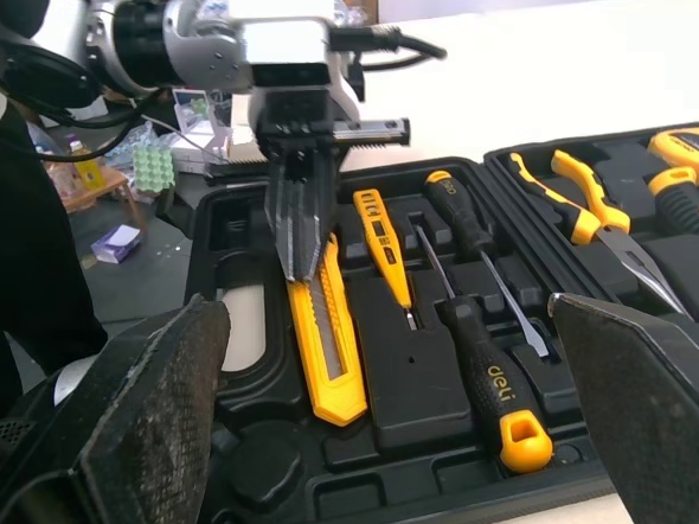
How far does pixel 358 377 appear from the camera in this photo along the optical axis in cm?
20.4

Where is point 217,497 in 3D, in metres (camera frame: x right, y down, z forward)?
(-0.050, 0.089, 0.177)

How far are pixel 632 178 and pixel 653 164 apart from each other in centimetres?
2.9

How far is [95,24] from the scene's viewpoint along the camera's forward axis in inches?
11.44

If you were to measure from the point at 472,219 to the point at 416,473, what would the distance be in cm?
15.4

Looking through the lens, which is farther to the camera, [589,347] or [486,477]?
[486,477]

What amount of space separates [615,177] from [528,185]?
0.06 metres

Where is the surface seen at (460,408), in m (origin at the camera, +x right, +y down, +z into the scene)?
(0.045, 0.059, 0.188)

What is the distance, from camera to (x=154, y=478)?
0.206 ft

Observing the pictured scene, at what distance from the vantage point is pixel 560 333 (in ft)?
0.31

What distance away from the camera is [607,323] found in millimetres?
77

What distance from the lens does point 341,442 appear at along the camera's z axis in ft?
0.62

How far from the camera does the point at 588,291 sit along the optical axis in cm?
22.2

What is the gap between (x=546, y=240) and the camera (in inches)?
9.98

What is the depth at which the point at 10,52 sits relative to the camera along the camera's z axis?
277mm

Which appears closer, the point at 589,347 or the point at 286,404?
the point at 589,347

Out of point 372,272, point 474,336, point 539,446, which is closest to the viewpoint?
point 539,446

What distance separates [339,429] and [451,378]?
5.2 centimetres

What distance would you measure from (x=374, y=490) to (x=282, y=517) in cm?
3.6

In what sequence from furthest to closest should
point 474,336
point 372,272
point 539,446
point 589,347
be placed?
1. point 372,272
2. point 474,336
3. point 539,446
4. point 589,347

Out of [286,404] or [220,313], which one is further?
[286,404]

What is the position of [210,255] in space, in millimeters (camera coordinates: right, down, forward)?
(-78, -4, 266)

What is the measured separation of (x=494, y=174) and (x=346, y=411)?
0.636 feet
